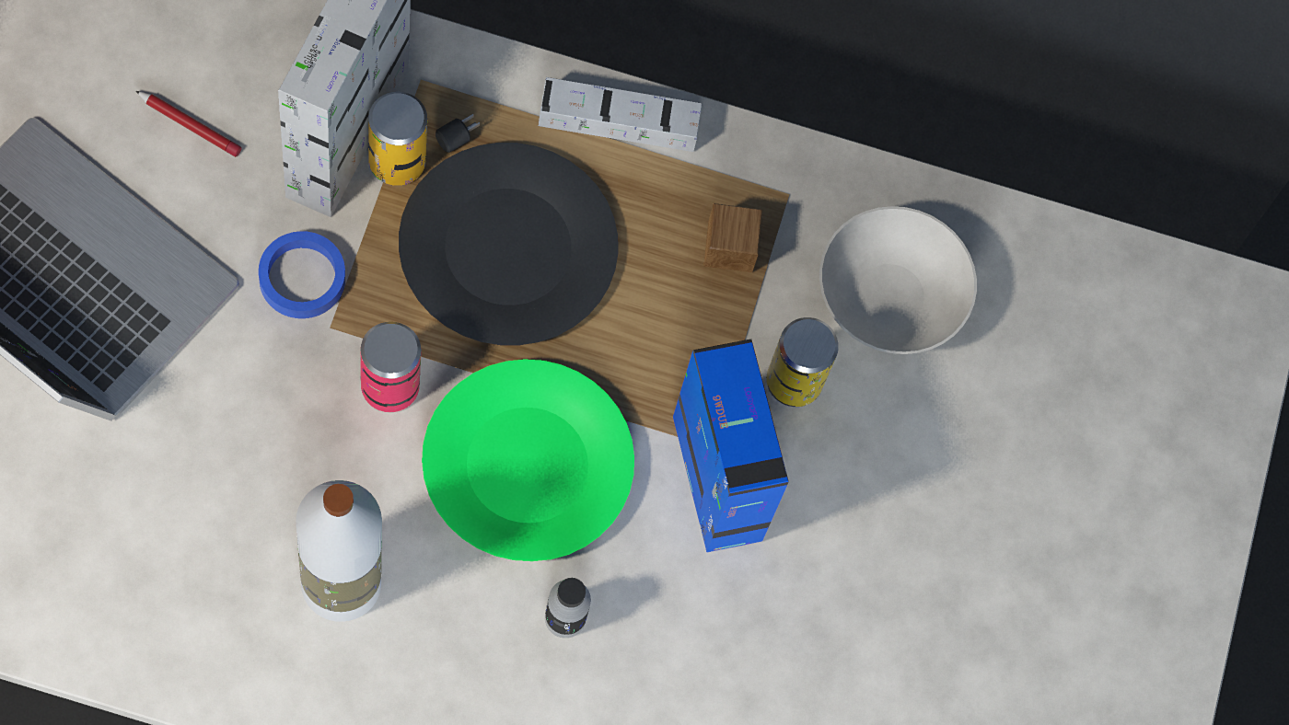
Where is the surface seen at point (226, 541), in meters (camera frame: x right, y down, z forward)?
(-0.461, 0.197, 3.168)

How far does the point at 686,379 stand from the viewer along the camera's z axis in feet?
10.27

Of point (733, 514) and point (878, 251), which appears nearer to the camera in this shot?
point (733, 514)

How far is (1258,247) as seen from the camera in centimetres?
440.3

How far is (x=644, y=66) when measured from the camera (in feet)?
13.08

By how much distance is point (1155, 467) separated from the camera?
10.813 feet

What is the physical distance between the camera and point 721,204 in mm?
3298

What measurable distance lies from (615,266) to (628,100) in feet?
0.66

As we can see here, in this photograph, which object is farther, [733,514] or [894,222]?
[894,222]

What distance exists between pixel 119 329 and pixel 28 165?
22.9cm

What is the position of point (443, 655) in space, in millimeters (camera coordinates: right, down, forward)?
(-220, 321, 3145)

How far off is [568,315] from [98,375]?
53.2 centimetres

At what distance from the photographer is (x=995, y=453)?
328.5cm

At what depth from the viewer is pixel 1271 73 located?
3532 millimetres

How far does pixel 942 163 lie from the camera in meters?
4.00

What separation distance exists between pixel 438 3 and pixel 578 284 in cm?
82.8
